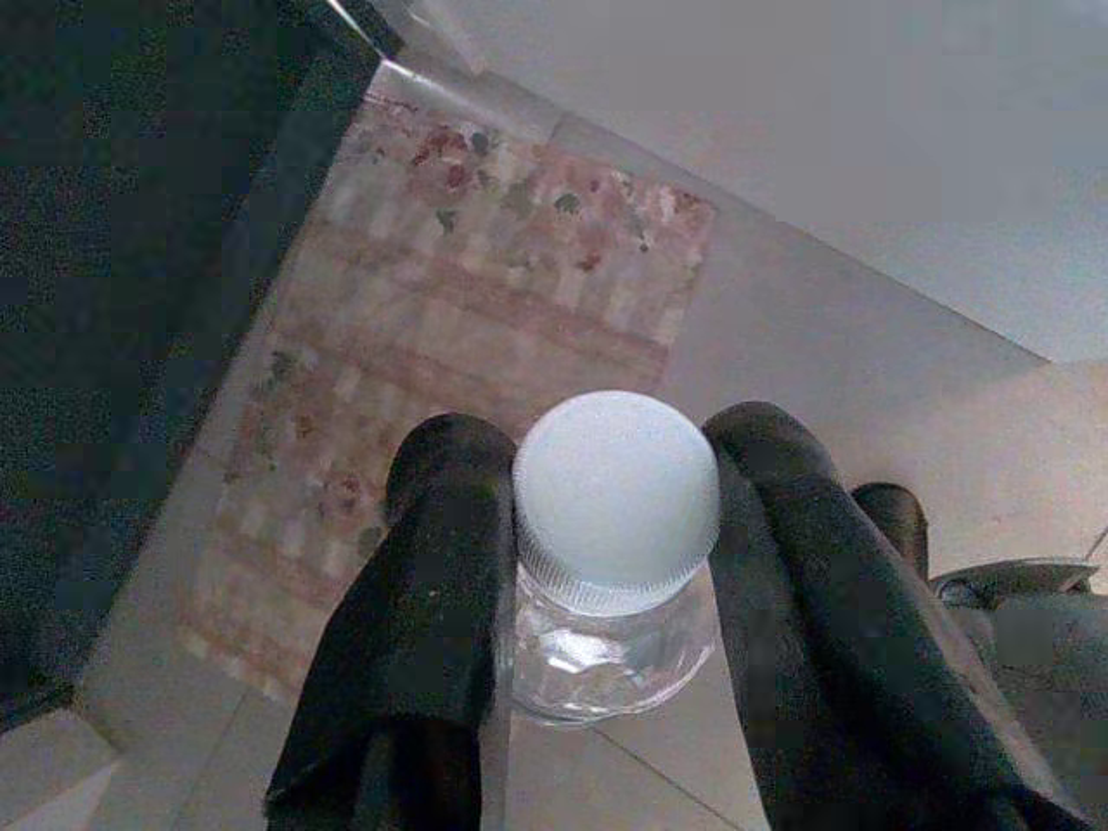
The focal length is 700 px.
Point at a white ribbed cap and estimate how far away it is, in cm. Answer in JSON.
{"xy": [617, 480], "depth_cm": 8.9}
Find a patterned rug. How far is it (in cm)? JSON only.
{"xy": [490, 276], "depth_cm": 70.2}
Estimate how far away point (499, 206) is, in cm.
69.9
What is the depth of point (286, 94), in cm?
65.6
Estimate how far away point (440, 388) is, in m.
0.717
